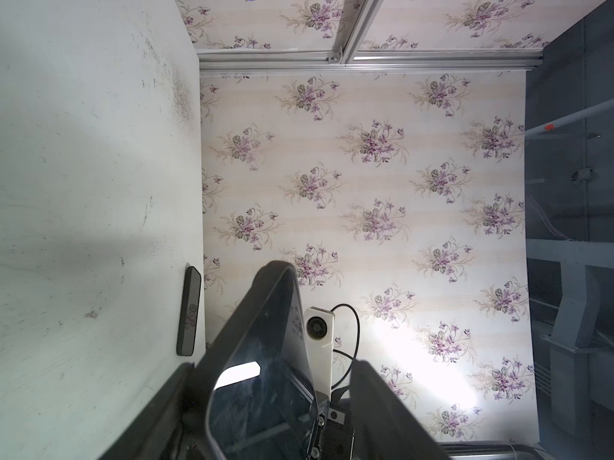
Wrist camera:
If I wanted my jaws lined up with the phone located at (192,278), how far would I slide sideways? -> Left by 0.158 m
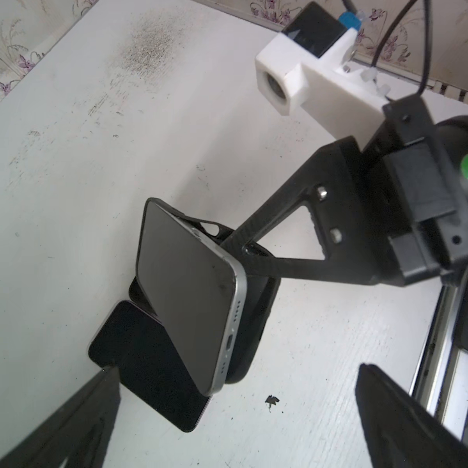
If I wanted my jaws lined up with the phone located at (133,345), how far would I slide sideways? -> Left by 0.121 m
